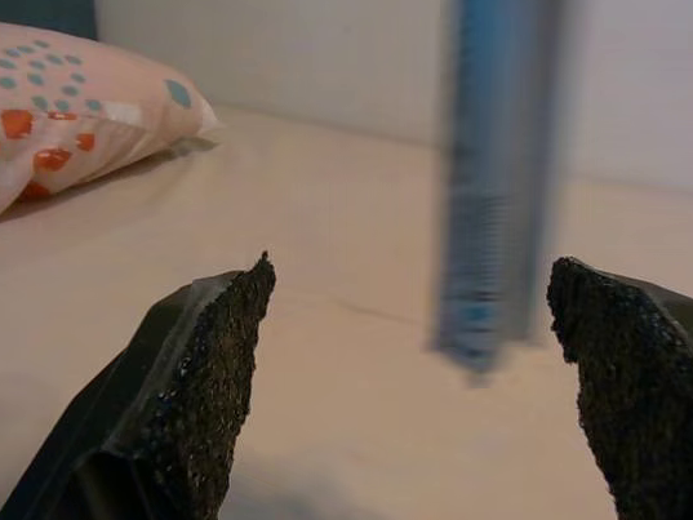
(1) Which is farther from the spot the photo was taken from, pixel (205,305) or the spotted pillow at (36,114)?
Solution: the spotted pillow at (36,114)
